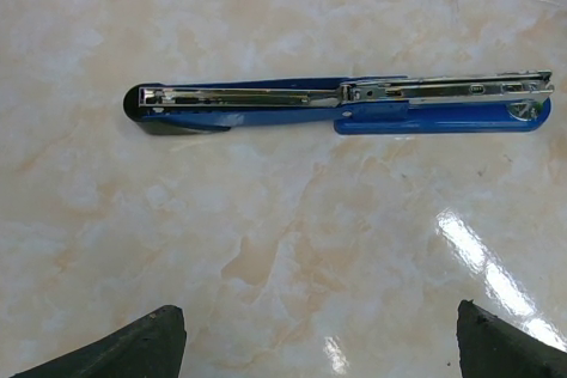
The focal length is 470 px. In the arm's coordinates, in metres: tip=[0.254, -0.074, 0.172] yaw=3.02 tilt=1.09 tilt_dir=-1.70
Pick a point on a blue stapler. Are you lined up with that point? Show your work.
Blue stapler: pixel (512, 101)
Going straight down, the gripper lands at: (318, 339)
Offset right in the picture ≈ 0.132 m
Offset up in the picture ≈ 0.157 m
Picture right, in the arm's axes = (cos(yaw), sin(yaw)) = (cos(3.02), sin(3.02)) = (-0.993, 0.121)
Picture up, in the arm's axes = (-sin(yaw), cos(yaw)) = (-0.121, -0.993)
Move = offset right × picture right + offset up × picture up = 0.132 × (-0.993, 0.121) + 0.157 × (-0.121, -0.993) = (-0.150, -0.140) m
Target = tip + move = (0.254, -0.074) + (-0.150, -0.140) = (0.104, -0.214) m
Length of the move = √((-0.150)² + (-0.140)²) = 0.205 m
Lined up (within 0.02 m)? 0.205 ≥ 0.02, so no
